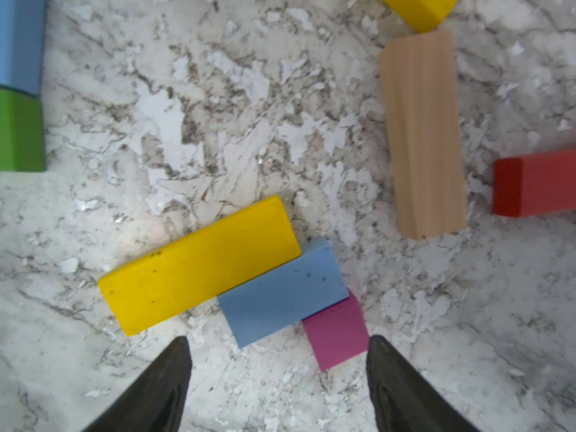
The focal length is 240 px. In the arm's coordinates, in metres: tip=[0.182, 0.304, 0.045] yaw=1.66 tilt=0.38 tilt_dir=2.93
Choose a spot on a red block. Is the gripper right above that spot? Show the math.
Red block: pixel (552, 182)
Spot straight below the gripper: (267, 319)
Offset right in the image ~ 0.147 m
Offset up in the image ~ 0.065 m
Image right, in the arm's axes = (cos(yaw), sin(yaw)) = (cos(1.66), sin(1.66)) = (-0.089, 0.996)
Image up, in the arm's axes = (-sin(yaw), cos(yaw)) = (-0.996, -0.089)
Move = offset right * image right + offset up * image up = 0.147 * (-0.089, 0.996) + 0.065 * (-0.996, -0.089) = (-0.078, 0.141) m
Target = tip + move = (0.182, 0.304) + (-0.078, 0.141) = (0.104, 0.445) m
Length of the move = sqrt((-0.078)**2 + 0.141**2) = 0.161 m
Lined up (within 0.02 m)? 0.161 >= 0.02, so no
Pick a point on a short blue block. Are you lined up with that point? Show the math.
Short blue block: pixel (293, 291)
Spot straight below the gripper: (267, 319)
Offset right in the image ~ 0.012 m
Offset up in the image ~ 0.013 m
Image right, in the arm's axes = (cos(yaw), sin(yaw)) = (cos(1.66), sin(1.66)) = (-0.089, 0.996)
Image up, in the arm's axes = (-sin(yaw), cos(yaw)) = (-0.996, -0.089)
Move = offset right * image right + offset up * image up = 0.012 * (-0.089, 0.996) + 0.013 * (-0.996, -0.089) = (-0.014, 0.011) m
Target = tip + move = (0.182, 0.304) + (-0.014, 0.011) = (0.168, 0.315) m
Length of the move = sqrt((-0.014)**2 + 0.011**2) = 0.018 m
Lined up (within 0.02 m)? 0.018 < 0.02, so yes
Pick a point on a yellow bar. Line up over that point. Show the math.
Yellow bar: pixel (180, 275)
Spot straight below the gripper: (267, 319)
Offset right in the image ~ -0.041 m
Offset up in the image ~ 0.023 m
Image right, in the arm's axes = (cos(yaw), sin(yaw)) = (cos(1.66), sin(1.66)) = (-0.089, 0.996)
Image up, in the arm's axes = (-sin(yaw), cos(yaw)) = (-0.996, -0.089)
Move = offset right * image right + offset up * image up = -0.041 * (-0.089, 0.996) + 0.023 * (-0.996, -0.089) = (-0.019, -0.043) m
Target = tip + move = (0.182, 0.304) + (-0.019, -0.043) = (0.163, 0.261) m
Length of the move = sqrt((-0.019)**2 + (-0.043)**2) = 0.047 m
Already lined up (within 0.02 m)? 0.047 >= 0.02, so no
